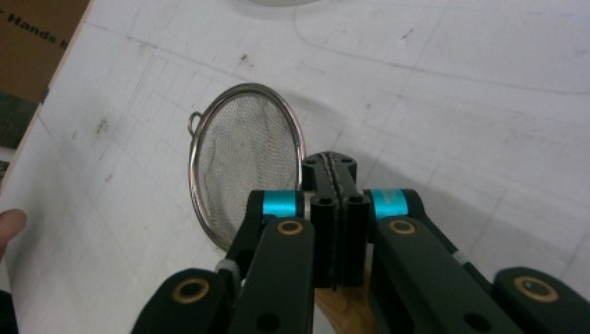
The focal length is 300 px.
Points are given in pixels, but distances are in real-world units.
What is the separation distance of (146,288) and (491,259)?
0.162m

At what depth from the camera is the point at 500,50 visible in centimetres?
9.6

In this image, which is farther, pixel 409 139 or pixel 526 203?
pixel 409 139

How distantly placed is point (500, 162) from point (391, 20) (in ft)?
0.230

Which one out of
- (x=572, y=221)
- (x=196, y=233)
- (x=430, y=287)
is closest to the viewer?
(x=430, y=287)

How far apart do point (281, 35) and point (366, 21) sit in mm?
47

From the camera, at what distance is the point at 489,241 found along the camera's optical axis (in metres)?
0.085

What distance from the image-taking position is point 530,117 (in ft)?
0.286

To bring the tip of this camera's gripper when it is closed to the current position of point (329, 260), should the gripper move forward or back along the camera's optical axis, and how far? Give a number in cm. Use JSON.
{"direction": "back", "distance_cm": 3.6}

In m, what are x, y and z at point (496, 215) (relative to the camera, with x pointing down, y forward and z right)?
(0.014, 0.086, 0.057)

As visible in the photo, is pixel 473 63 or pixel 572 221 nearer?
pixel 572 221

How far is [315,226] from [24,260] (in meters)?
0.318

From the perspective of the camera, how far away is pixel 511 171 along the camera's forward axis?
86 mm

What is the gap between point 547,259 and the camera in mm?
77

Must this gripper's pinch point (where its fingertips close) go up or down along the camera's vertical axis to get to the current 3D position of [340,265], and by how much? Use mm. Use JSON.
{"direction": "down", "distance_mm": 19}

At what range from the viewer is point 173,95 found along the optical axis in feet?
0.657

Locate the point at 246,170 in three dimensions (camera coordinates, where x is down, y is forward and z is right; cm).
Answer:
(0.2, 14.0, -2.2)

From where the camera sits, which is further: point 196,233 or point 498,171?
point 196,233

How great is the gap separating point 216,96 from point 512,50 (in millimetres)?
139

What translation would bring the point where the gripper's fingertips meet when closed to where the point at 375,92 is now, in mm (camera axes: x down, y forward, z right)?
(-35, 5, 22)

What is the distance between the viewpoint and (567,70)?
85 mm

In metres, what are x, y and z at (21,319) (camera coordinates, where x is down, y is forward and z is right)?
(0.121, 0.238, -0.216)

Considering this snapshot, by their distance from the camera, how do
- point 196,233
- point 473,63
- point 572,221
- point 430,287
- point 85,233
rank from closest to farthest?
point 430,287, point 572,221, point 473,63, point 196,233, point 85,233

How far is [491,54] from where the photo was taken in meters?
0.098

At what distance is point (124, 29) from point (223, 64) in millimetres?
168

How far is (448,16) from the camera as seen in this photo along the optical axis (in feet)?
0.358

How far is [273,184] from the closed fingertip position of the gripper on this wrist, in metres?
0.022
